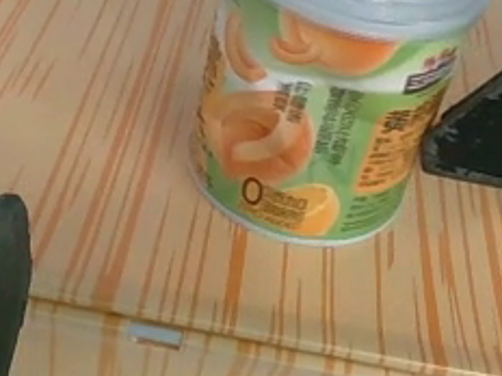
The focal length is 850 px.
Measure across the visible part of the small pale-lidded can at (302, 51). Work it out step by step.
Actual size ≈ 6.5 cm
Edges: (217, 15), (438, 109)
Size in pixels = sqrt((438 - 217)^2 + (109 - 15)^2) = 240 px
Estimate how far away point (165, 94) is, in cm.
29.7
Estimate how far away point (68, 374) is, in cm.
24.4
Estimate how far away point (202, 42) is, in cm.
32.6
